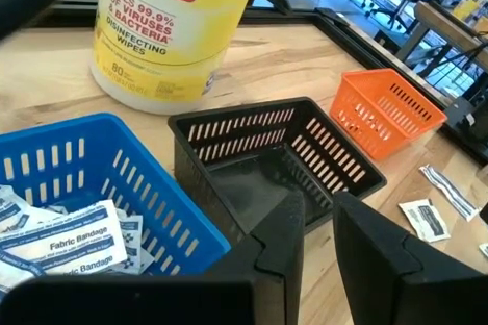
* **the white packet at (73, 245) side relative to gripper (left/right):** Left.
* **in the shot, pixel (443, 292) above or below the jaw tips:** Below.
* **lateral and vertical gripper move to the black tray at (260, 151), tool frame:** Left: 39 mm, then down: 58 mm.
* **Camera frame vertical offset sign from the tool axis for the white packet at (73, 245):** Down.
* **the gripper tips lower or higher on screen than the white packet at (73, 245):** Higher.
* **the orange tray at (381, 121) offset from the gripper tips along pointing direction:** 286 mm.
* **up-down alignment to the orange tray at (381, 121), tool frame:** Down: 48 mm.
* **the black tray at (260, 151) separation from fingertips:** 222 mm.
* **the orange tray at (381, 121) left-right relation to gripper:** Right.
